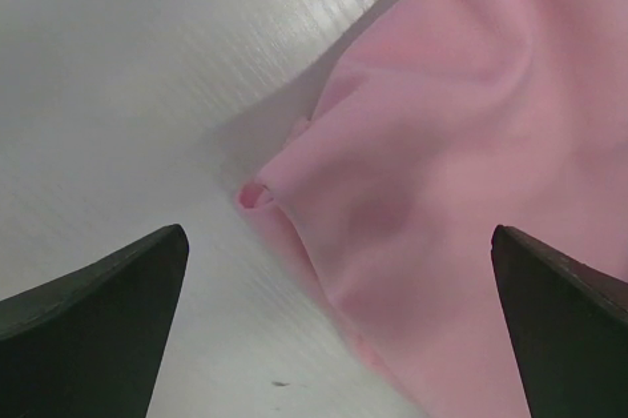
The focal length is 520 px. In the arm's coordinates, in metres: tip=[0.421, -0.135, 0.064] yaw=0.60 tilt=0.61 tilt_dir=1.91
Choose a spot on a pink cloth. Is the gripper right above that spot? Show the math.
Pink cloth: pixel (562, 87)
Where the gripper would land: (331, 227)
Offset right in the image ≈ 0.080 m
Offset up in the image ≈ 0.039 m
Image right, in the arm's axes = (cos(yaw), sin(yaw)) = (cos(0.60), sin(0.60)) = (0.825, 0.565)
Image up, in the arm's axes = (-sin(yaw), cos(yaw)) = (-0.565, 0.825)
Move = offset right · image right + offset up · image up = 0.080 · (0.825, 0.565) + 0.039 · (-0.565, 0.825) = (0.044, 0.077) m
Target = tip + move = (0.421, -0.135) + (0.044, 0.077) = (0.465, -0.058) m
Length of the move = √(0.044² + 0.077²) = 0.089 m
Lined up (within 0.02 m)? 0.089 ≥ 0.02, so no
